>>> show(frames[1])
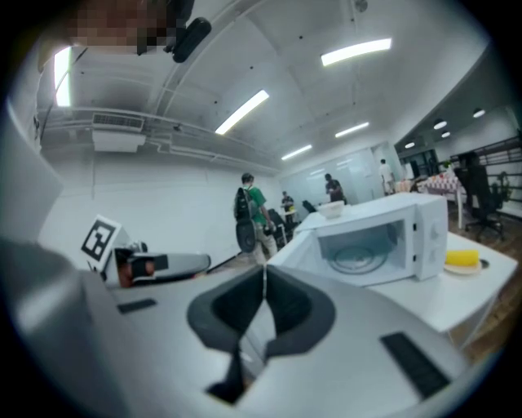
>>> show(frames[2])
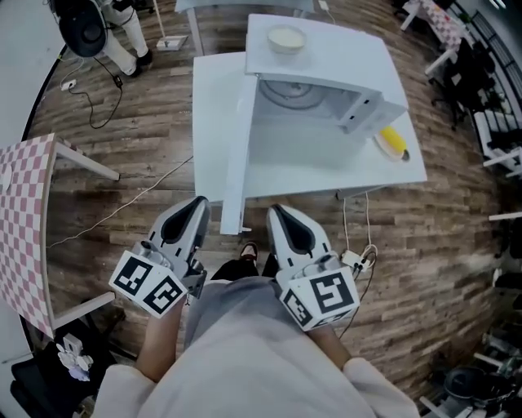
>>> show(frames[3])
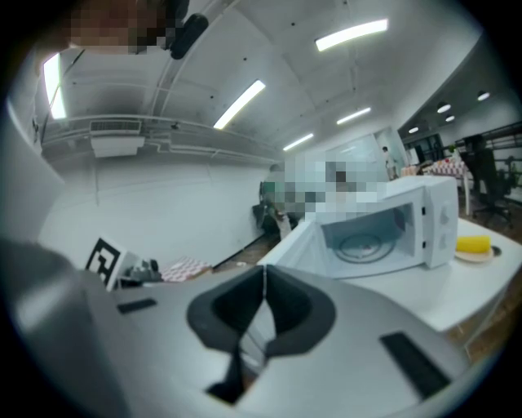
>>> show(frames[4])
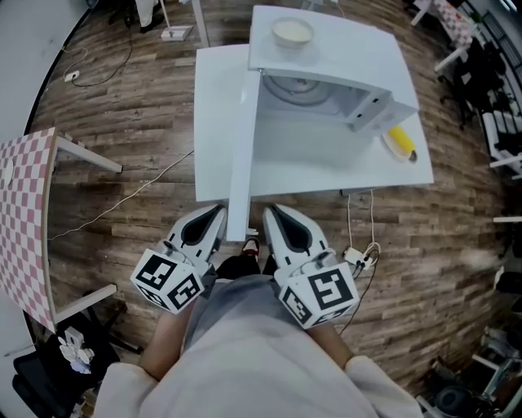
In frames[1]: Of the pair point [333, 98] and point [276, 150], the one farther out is point [276, 150].
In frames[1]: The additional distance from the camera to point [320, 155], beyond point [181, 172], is 7 feet.
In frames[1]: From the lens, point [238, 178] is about 14 feet away.
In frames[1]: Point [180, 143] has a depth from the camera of 8 feet.
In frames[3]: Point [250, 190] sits 14 feet from the camera.
